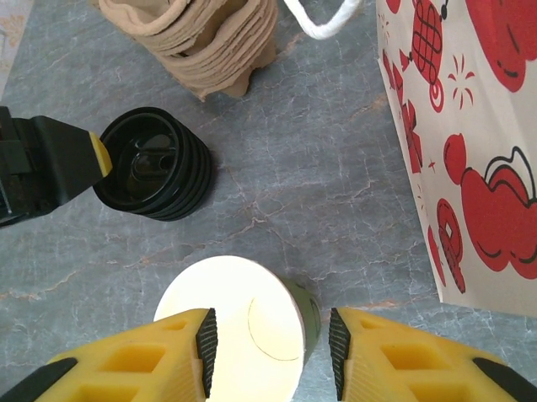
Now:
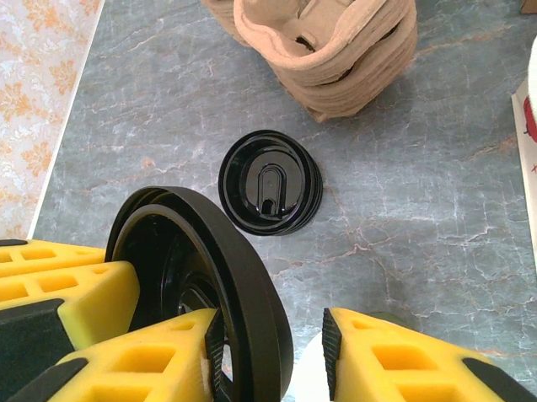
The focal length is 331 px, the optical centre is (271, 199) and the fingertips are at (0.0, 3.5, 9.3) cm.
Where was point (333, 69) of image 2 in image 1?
[183, 32]
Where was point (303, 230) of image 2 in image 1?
[203, 211]
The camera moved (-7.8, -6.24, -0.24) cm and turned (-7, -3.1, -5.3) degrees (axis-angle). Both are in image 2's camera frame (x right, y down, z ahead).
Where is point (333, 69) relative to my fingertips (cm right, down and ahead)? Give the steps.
In image 1: (183, 32)
Lens distortion: small
Without the rotation = (183, 32) rotated by (7, 3.1, 5.3) degrees = (215, -27)
Shift in x = 215 - 333 = -118 px
Pixels from centre = 215 - 271 = -56 px
Depth = (focal length · move right - pixels from centre · move ahead) / shift = (331 · (-7.8) - (-56) · (-0.24)) / (-118) = (-2581.8 - 13.44) / (-118) = -2595.24 / (-118) = 22.0 cm
Right of the camera = (x - centre x) · depth / focal length = (333 - 271) · 22.0 / 331 = 4.1 cm
Down from the camera = (y - centre y) · depth / focal length = (69 - 199) · 22.0 / 331 = -8.6 cm
From the fingertips = (right, down, depth) - fingertips = (4.1, -8.6, 22.0) - (0.0, 3.5, 9.3) = (4.1, -12.1, 12.7) cm
Would closing now pinch that exact spot? no
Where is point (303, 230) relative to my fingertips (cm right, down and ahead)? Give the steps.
In image 1: (203, 211)
Lens distortion: small
Without the rotation = (203, 211) rotated by (7, 3.1, 5.3) degrees = (222, 165)
Shift in x = 222 - 303 = -81 px
Pixels from centre = 222 - 271 = -49 px
Depth = (focal length · move right - pixels from centre · move ahead) / shift = (331 · (-7.8) - (-49) · (-0.24)) / (-81) = (-2581.8 - 11.76) / (-81) = -2593.56 / (-81) = 32.0 cm
Right of the camera = (x - centre x) · depth / focal length = (303 - 271) · 32.0 / 331 = 3.1 cm
Down from the camera = (y - centre y) · depth / focal length = (230 - 199) · 32.0 / 331 = 3.0 cm
From the fingertips = (right, down, depth) - fingertips = (3.1, 3.0, 32.0) - (0.0, 3.5, 9.3) = (3.1, -0.5, 22.7) cm
Would closing now pinch that exact spot? no
